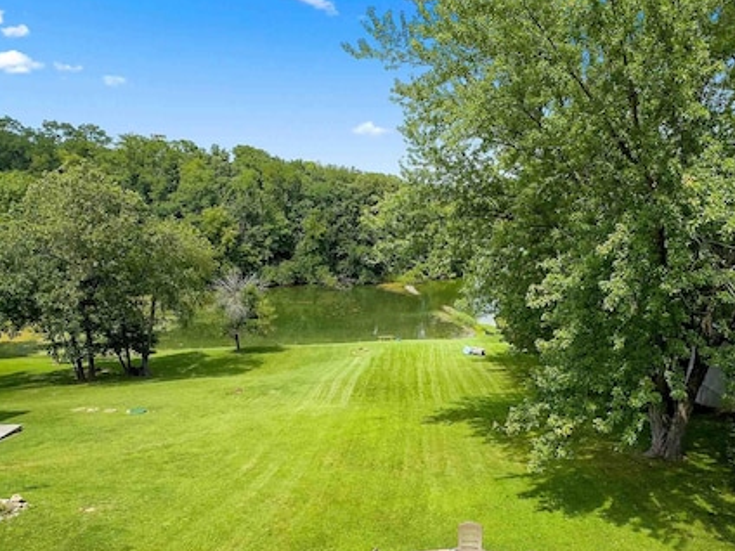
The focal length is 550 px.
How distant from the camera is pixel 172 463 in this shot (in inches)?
603

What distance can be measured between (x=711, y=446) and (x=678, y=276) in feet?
26.5

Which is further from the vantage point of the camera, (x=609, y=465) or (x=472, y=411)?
(x=472, y=411)

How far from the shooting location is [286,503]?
40.9 ft

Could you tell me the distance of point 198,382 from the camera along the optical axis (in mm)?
30081

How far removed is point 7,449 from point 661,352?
18.7 m

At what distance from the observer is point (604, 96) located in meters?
11.1

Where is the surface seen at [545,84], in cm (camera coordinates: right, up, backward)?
(385, 409, -1172)

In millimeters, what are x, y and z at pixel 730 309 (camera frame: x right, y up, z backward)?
(8269, -759, -11590)

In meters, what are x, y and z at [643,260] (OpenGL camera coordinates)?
(5.14, 0.27, -9.69)

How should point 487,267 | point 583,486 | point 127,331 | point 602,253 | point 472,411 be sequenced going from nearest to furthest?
point 602,253 < point 583,486 < point 487,267 < point 472,411 < point 127,331

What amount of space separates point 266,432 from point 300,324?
4039 cm

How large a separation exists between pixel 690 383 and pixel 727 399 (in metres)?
3.63

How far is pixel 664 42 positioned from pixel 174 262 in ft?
94.6

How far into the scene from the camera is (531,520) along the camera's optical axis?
11.1 meters

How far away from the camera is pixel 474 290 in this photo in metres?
16.9

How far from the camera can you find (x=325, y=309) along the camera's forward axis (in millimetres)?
69364

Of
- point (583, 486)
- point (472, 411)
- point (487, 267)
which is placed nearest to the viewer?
point (583, 486)

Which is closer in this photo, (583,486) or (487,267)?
(583,486)

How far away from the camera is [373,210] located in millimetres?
19490

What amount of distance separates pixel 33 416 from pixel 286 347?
63.7ft

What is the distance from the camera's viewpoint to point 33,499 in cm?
1274

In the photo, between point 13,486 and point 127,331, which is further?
point 127,331
